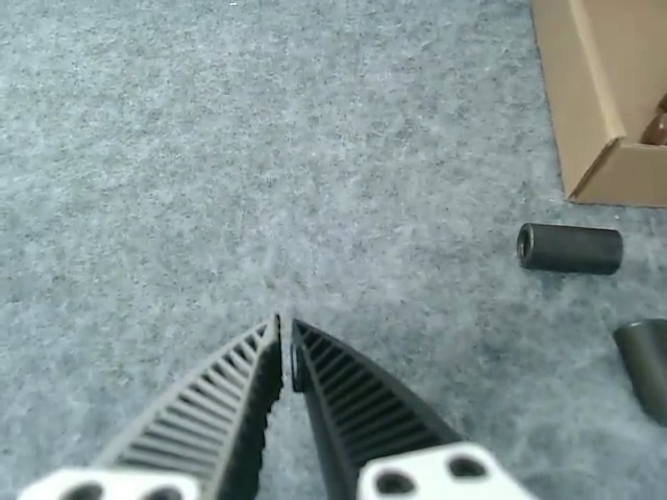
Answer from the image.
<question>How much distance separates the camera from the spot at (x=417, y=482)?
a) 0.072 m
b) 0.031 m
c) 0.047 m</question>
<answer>a)</answer>
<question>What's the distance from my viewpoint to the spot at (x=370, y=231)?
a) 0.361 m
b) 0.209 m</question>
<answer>b)</answer>
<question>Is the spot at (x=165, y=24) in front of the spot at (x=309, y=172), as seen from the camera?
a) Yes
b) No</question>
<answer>b)</answer>
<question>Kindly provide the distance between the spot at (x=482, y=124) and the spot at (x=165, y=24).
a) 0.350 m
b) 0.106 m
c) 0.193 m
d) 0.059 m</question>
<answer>c)</answer>
